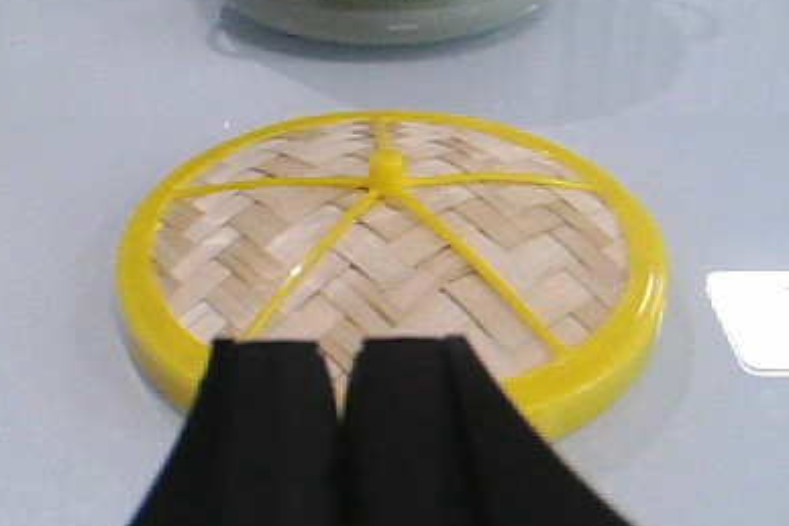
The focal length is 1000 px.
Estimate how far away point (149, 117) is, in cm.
55.0
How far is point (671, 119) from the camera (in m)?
0.536
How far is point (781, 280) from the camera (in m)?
0.410
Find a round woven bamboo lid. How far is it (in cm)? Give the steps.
Location: (339, 231)
Edges: (123, 243), (663, 290)
Size in pixels = sqrt((663 - 123)^2 + (290 - 243)^2) = 542 px
Real size: about 21.3 cm
Depth = focal length * real size / size in pixels = 1000 * 21.3 / 542 = 39.3 cm
